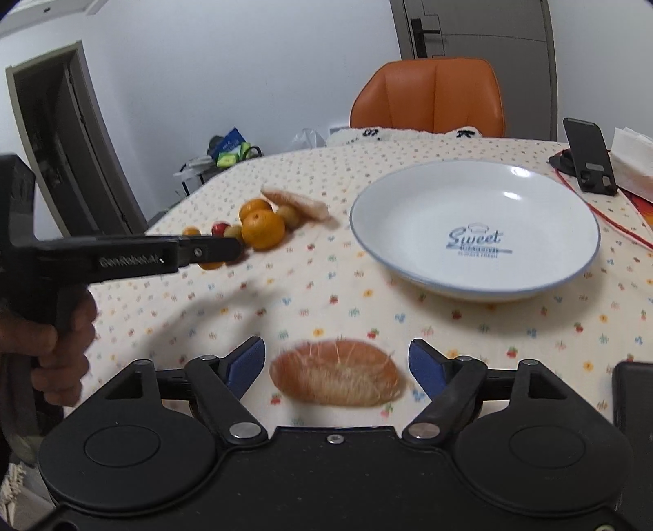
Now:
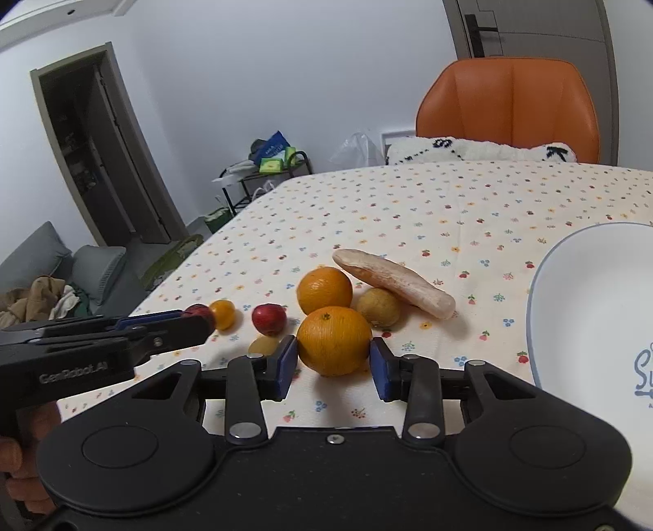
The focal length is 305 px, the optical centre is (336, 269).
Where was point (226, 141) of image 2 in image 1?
[186, 138]
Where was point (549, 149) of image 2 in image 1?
[459, 132]
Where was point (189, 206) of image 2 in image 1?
[151, 202]
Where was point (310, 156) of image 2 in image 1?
[264, 151]
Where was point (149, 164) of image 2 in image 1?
[114, 161]
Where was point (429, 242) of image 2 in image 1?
[328, 189]
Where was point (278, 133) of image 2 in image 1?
[234, 130]
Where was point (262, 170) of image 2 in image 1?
[219, 164]
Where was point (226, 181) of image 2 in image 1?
[186, 175]
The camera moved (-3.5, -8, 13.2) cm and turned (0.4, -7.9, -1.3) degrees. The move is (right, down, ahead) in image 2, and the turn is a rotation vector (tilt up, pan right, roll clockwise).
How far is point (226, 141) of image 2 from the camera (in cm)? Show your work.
Match in image 1: (186, 138)
Lens distortion: too large to triangulate
Depth by eye: about 201.7 cm
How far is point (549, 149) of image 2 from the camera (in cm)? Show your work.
Match in image 1: (459, 132)
Lens distortion: too large to triangulate
Depth by eye: about 46.7 cm
